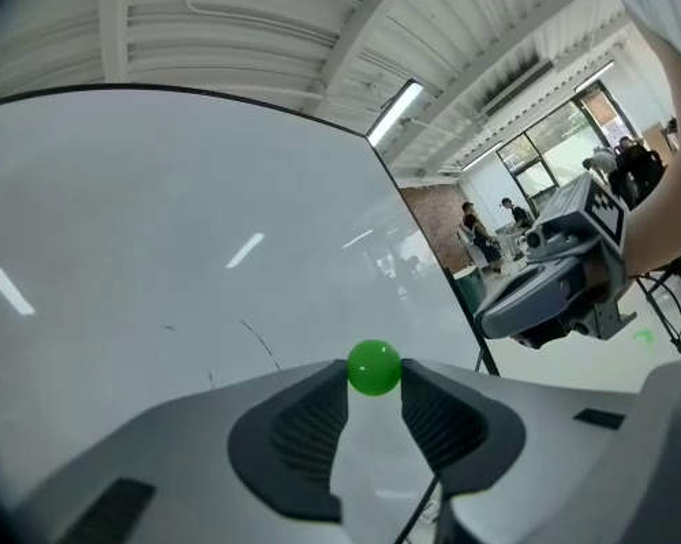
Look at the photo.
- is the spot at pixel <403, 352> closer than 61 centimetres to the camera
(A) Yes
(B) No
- A
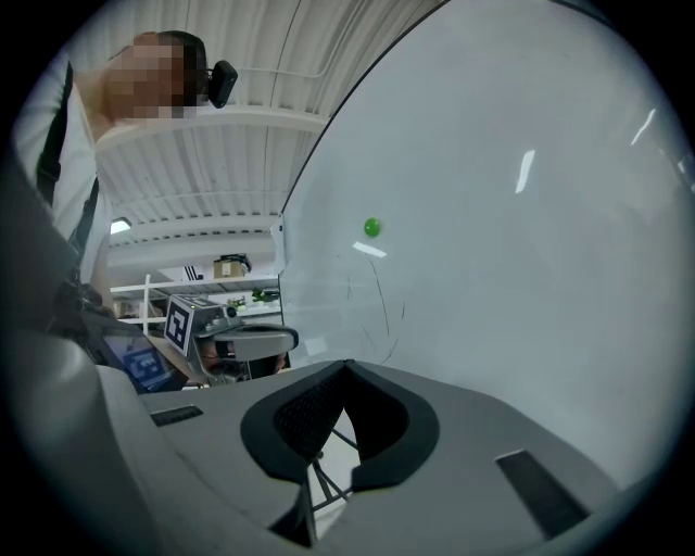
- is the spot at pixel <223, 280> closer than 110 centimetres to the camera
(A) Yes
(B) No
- B
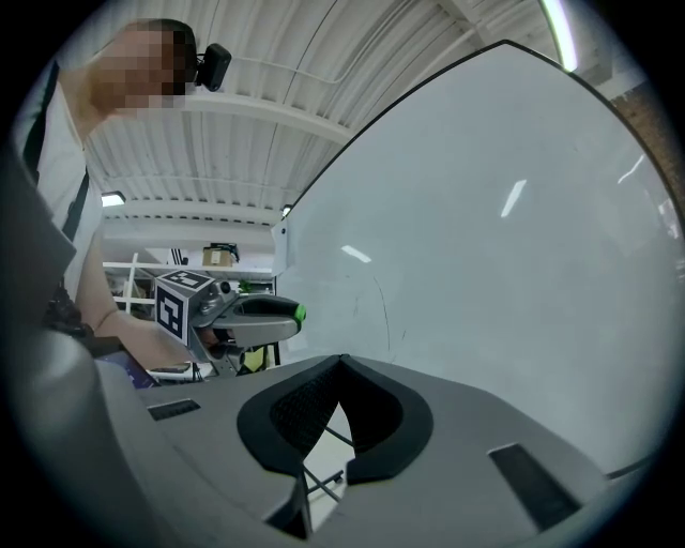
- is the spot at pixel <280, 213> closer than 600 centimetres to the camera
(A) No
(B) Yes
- B
